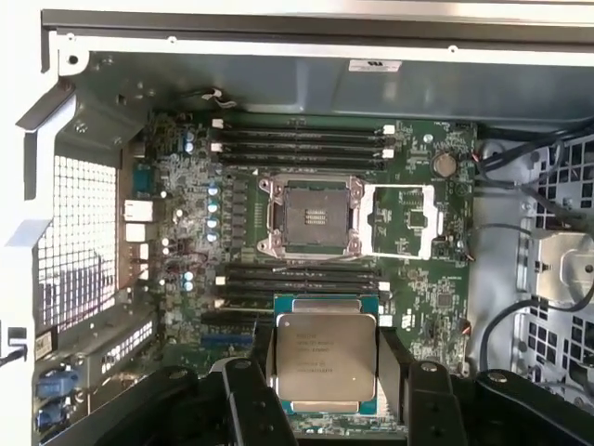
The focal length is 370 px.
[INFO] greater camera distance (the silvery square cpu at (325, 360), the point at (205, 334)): point at (205, 334)
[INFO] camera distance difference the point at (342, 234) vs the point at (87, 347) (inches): 3.6
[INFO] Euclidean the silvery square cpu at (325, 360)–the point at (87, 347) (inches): 6.8
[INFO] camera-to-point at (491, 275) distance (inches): 13.8
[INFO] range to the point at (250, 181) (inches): 13.0
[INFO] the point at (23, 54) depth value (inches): 7.0
